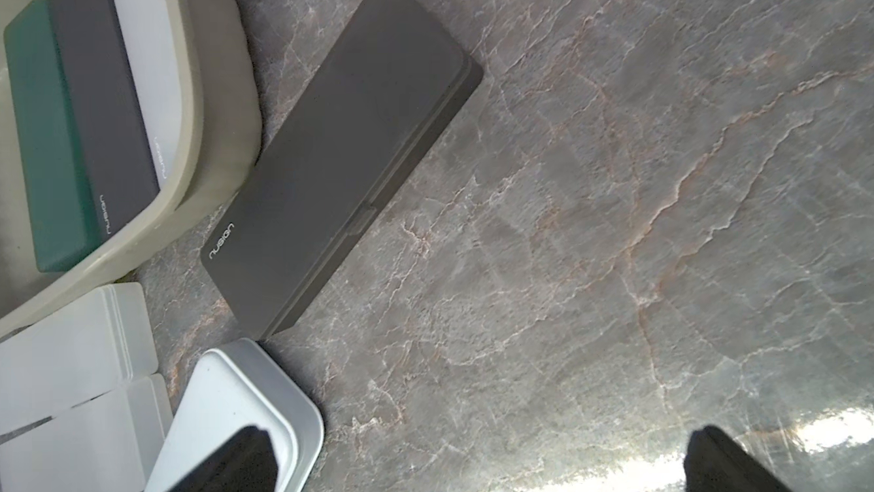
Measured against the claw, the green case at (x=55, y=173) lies left.
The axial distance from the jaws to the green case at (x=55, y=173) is 23.0 centimeters.
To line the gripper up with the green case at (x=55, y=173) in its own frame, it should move 30.6 centimeters to the left and 3.5 centimeters down.
